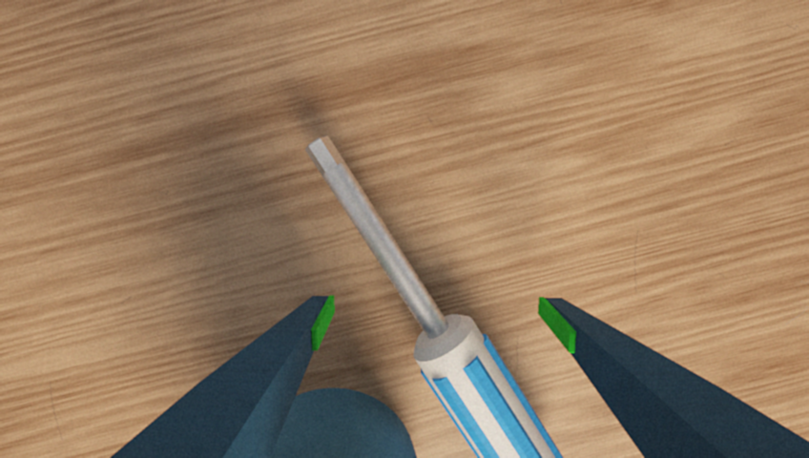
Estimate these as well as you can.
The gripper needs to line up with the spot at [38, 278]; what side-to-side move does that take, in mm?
Left: 141mm.
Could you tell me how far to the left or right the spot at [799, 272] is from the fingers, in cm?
Right: 13.9cm.
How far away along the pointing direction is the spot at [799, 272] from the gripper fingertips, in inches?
Roughly 0.8in.
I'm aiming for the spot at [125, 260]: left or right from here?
Left.
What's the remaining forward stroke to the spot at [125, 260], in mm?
Roughly 10mm.
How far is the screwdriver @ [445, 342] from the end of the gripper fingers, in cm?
Roughly 1.3cm.
